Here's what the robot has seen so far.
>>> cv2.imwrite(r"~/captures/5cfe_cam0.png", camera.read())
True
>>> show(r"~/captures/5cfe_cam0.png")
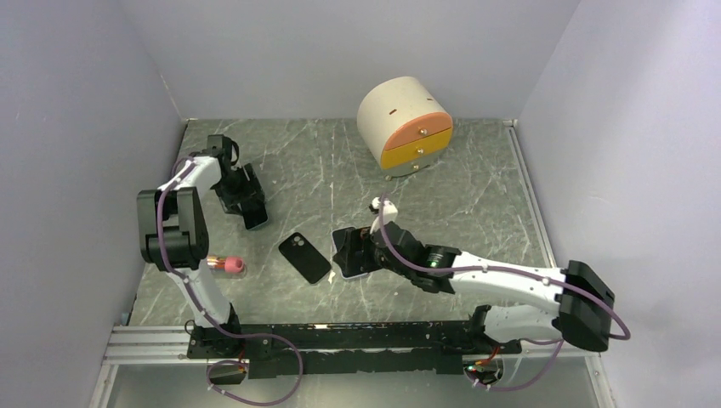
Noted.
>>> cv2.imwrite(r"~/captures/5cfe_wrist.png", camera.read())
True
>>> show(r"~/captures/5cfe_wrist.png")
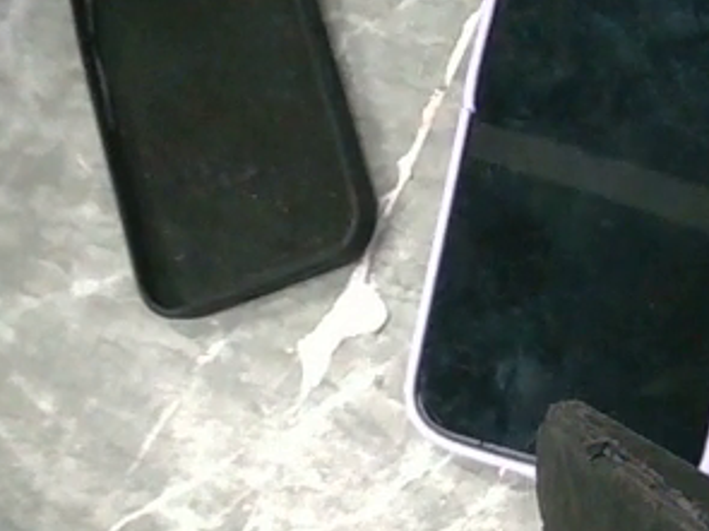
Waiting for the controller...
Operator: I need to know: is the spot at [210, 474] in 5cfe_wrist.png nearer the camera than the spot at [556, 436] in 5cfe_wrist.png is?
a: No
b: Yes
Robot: a: No
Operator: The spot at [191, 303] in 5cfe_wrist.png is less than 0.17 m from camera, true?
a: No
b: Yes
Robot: a: No
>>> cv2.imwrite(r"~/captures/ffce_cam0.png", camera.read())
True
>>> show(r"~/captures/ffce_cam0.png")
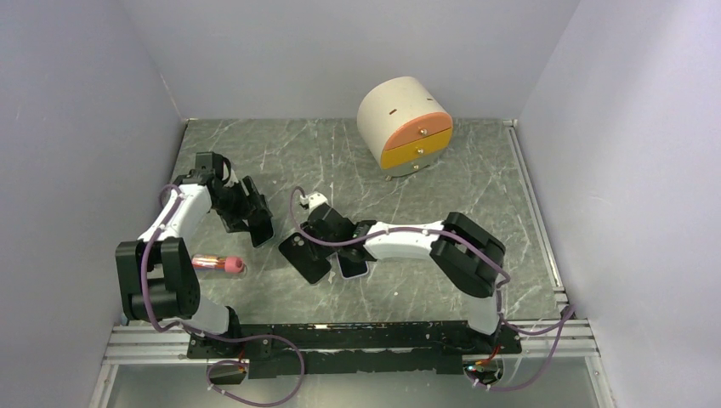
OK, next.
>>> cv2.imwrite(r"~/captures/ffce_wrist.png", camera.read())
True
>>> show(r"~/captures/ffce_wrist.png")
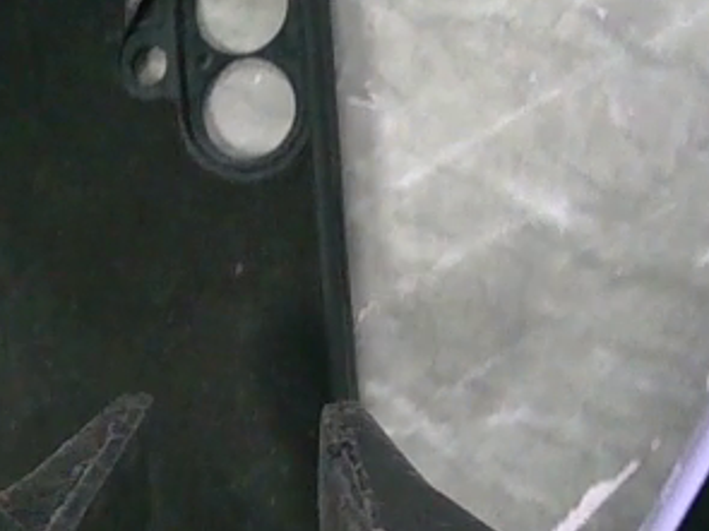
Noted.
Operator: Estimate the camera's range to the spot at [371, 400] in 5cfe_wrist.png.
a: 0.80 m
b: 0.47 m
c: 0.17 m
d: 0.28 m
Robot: d: 0.28 m
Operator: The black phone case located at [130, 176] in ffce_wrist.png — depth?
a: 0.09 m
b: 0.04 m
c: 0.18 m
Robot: c: 0.18 m
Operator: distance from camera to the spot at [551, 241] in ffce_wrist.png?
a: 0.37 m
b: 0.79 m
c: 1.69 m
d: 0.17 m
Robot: d: 0.17 m
